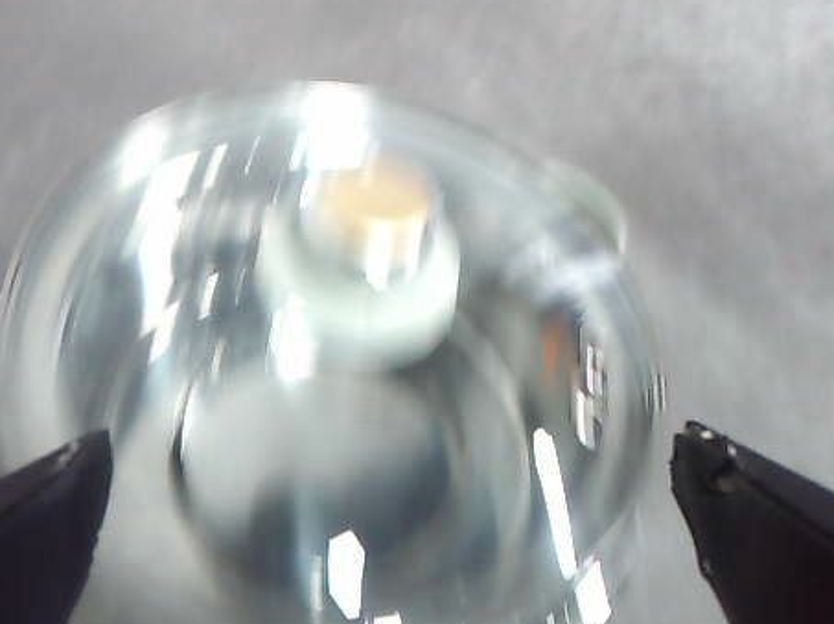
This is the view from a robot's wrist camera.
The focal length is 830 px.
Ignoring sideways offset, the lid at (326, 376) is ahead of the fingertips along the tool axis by 28.4 cm.
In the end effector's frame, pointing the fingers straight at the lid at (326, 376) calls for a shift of 3.7 cm left and 13.0 cm down.
